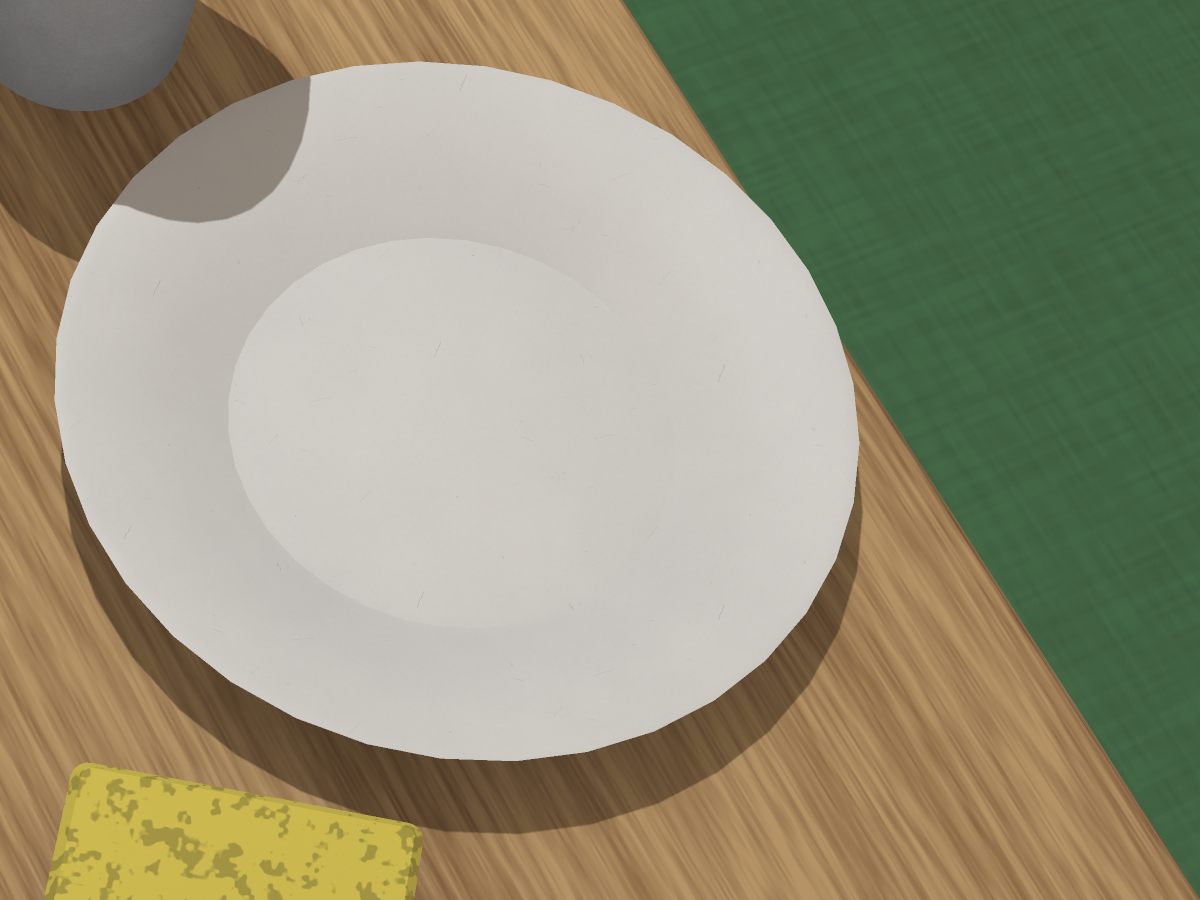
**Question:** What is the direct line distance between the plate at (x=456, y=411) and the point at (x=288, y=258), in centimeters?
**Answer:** 5.1 centimetres

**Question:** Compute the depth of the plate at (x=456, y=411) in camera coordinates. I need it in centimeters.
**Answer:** 77.0 centimetres

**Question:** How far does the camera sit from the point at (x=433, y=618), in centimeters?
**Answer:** 74.3 centimetres

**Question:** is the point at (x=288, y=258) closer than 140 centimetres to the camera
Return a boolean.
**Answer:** true

